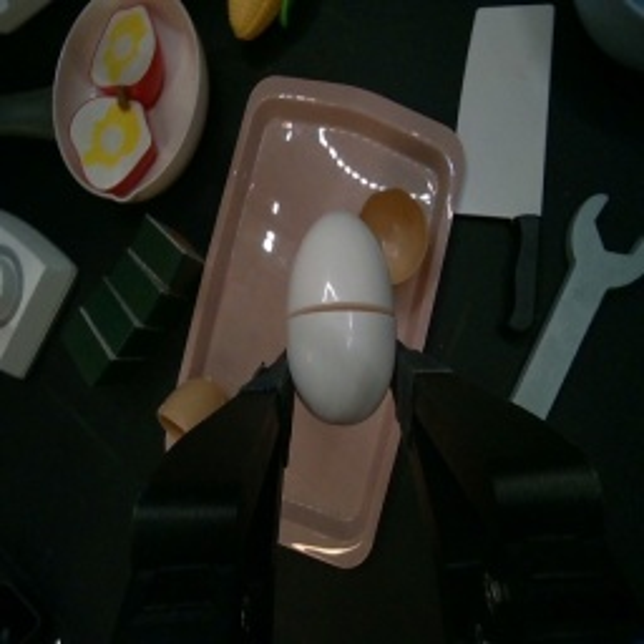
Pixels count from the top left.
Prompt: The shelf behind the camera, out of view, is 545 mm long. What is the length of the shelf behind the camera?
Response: 545 mm

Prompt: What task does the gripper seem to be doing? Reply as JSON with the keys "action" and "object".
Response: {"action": "holding it over a tray, either picking it up or placing it", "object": "white toy egg"}

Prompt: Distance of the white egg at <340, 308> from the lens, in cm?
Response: 11.5 cm

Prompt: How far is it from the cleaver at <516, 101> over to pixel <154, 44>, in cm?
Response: 23.6 cm

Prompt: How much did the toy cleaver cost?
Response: Can't tell from the photo.

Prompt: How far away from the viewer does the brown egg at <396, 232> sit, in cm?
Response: 22.7 cm

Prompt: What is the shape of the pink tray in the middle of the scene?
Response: It is a long rectangle with rounded corners.

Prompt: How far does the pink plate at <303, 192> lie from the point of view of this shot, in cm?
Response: 26.1 cm

